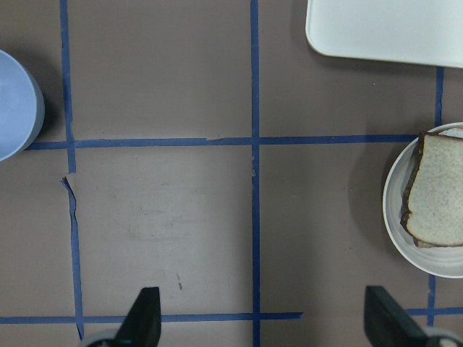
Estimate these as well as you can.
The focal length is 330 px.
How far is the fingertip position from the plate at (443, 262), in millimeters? about 399 mm
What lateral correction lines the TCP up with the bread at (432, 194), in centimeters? right 23.7 cm
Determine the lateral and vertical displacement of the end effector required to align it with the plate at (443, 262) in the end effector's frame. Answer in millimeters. right 270 mm / down 91 mm
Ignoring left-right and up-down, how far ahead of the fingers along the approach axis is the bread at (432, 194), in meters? about 0.258 m
